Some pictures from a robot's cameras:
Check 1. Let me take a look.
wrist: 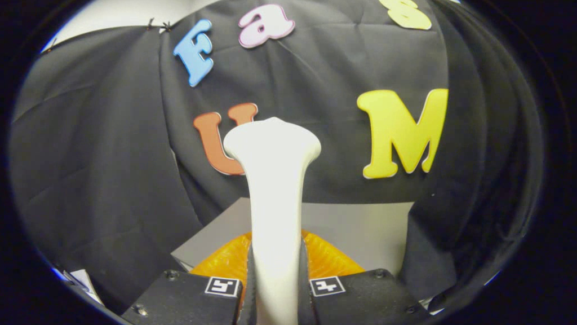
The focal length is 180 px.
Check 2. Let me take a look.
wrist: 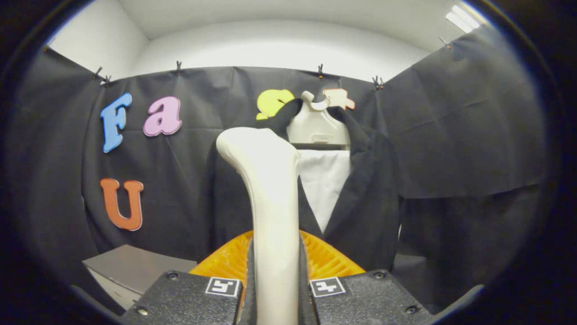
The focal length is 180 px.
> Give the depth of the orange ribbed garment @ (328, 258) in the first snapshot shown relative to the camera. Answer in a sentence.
The camera is 3.6 in from the orange ribbed garment @ (328, 258) in the first snapshot shown.
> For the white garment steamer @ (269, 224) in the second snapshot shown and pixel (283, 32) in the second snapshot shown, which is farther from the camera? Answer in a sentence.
Pixel (283, 32) in the second snapshot shown is the more distant one.
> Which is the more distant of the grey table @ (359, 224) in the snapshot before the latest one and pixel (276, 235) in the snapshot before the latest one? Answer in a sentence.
The grey table @ (359, 224) in the snapshot before the latest one is the more distant one.
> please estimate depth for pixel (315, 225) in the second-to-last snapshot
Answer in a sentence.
It's 13.6 in away.
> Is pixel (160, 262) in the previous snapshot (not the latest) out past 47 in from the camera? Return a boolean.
false
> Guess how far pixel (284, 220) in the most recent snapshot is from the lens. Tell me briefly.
Maybe 4.5 in.
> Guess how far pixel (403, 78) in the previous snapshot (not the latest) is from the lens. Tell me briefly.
16.9 in, roughly.
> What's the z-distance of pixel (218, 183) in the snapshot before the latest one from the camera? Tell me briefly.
Approximately 30.2 in.
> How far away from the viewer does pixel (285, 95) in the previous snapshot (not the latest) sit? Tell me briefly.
23.0 in, roughly.
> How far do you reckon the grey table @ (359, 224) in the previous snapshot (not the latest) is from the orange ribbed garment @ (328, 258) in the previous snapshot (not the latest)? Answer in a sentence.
My estimate is 10.9 in.
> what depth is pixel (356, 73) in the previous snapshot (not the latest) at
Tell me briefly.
Somewhere near 18.7 in.
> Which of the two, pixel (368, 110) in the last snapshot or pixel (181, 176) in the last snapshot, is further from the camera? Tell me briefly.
Farther: pixel (368, 110) in the last snapshot
